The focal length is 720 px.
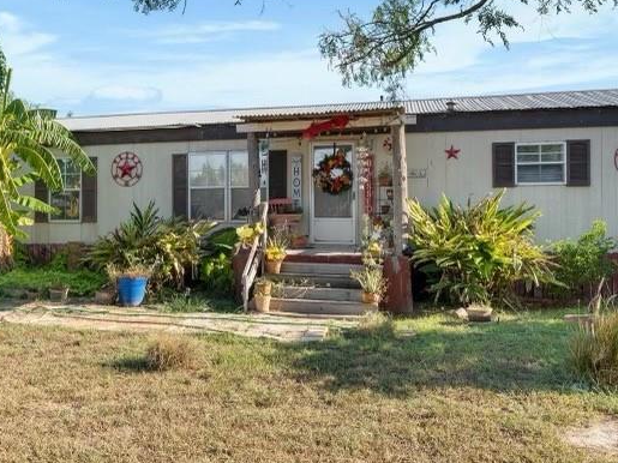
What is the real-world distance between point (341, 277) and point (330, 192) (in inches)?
106

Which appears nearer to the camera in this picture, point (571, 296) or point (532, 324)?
point (532, 324)

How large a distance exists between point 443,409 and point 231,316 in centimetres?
517

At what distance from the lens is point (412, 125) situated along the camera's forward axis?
42.9 ft

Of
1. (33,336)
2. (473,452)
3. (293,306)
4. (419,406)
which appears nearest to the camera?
(473,452)

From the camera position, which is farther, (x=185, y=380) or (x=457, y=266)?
(x=457, y=266)

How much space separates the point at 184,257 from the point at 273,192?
2646 millimetres

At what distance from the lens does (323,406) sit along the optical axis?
542cm

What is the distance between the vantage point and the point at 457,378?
20.9 ft

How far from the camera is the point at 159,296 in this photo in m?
11.8

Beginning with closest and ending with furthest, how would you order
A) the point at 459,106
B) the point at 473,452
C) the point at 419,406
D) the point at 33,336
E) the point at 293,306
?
the point at 473,452 < the point at 419,406 < the point at 33,336 < the point at 293,306 < the point at 459,106

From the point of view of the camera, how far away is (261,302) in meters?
10.8

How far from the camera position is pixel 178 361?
6.54 m

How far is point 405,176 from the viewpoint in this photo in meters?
11.8

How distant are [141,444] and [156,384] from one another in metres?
1.52

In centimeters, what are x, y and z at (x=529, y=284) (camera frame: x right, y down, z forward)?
(342, 82, 1178)

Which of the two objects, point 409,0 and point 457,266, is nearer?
point 409,0

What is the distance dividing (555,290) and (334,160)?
175 inches

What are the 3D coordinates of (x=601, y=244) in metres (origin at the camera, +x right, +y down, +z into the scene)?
(4.63, 0.19, 12.12)

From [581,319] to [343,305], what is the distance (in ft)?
12.2

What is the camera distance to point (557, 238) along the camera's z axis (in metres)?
12.8

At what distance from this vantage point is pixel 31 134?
1283 cm

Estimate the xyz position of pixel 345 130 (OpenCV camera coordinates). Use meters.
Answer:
(0.63, -1.85, 13.23)
